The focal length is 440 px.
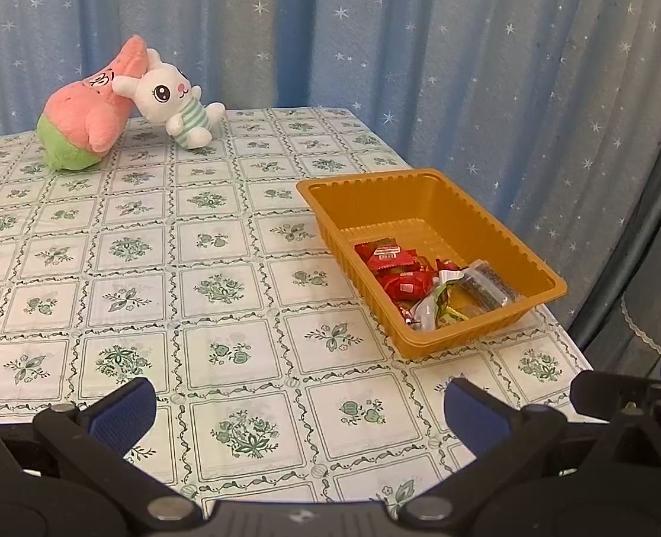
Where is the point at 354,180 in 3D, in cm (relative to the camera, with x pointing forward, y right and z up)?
(55.5, 3.1, 11.1)

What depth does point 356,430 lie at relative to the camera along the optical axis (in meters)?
0.352

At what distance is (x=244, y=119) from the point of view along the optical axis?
33.33 inches

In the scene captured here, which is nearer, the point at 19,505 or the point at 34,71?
the point at 19,505

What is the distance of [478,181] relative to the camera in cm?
109.4

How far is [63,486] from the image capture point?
57 mm

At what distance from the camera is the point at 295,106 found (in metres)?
0.993

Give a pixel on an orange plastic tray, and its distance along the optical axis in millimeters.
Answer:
(438,196), 596 millimeters

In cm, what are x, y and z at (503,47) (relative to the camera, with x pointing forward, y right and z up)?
(87.7, 40.5, 50.7)

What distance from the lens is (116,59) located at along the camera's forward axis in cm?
61.6

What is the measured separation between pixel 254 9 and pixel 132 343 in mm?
704

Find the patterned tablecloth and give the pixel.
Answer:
(135, 285)

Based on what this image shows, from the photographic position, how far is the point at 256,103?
90.2 cm

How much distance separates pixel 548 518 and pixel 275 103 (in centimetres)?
96.1

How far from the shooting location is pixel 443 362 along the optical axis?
0.420m

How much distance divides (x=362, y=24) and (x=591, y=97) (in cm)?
68.2

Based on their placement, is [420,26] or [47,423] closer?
[47,423]

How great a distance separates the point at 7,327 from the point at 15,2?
2.858 feet

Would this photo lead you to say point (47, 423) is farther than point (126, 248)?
No

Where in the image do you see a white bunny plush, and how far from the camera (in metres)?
(174, 102), 0.649 metres
